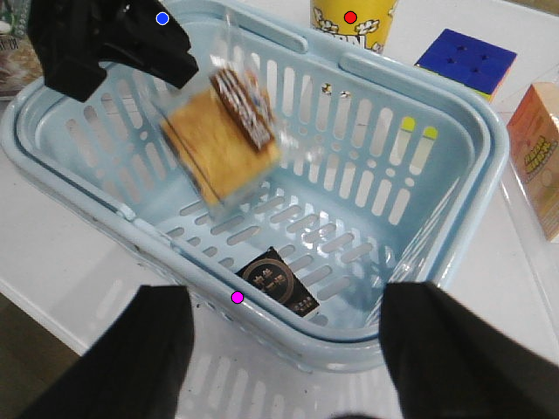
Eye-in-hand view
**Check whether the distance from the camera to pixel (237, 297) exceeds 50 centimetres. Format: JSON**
{"estimate": false}

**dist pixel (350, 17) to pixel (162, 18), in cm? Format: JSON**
{"estimate_cm": 26.3}

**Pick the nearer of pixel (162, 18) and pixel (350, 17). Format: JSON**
{"estimate": "pixel (162, 18)"}

